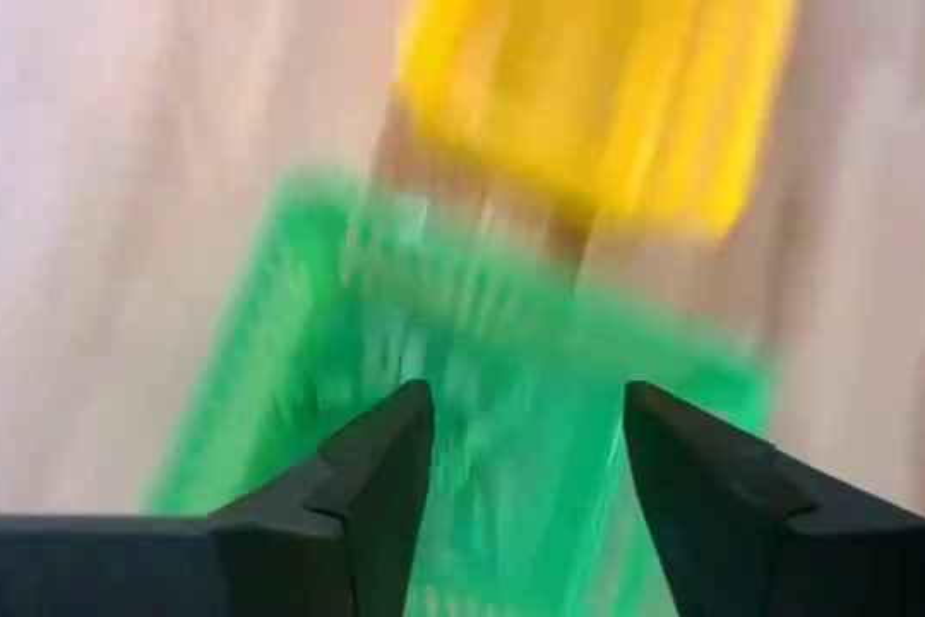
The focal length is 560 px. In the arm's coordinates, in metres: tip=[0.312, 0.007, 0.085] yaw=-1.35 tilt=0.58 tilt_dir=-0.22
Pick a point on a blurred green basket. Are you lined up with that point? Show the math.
Blurred green basket: pixel (446, 343)
Where the gripper would land: (443, 408)
Error right in the image ≈ 0.000 m
Error up in the image ≈ 0.024 m
Image right, in the arm's axes = (cos(yaw), sin(yaw)) = (cos(-1.35), sin(-1.35)) = (0.219, -0.976)
Image up, in the arm's axes = (-sin(yaw), cos(yaw)) = (0.976, 0.219)
Move = error right × image right + error up × image up = 0.000 × (0.219, -0.976) + 0.024 × (0.976, 0.219) = (0.023, 0.005) m
New position = tip + move = (0.312, 0.007) + (0.023, 0.005) = (0.335, 0.012) m
Distance to move = √(0.023² + 0.005²) = 0.024 m
Lined up (within 0.02 m)? 0.024 ≥ 0.02, so no
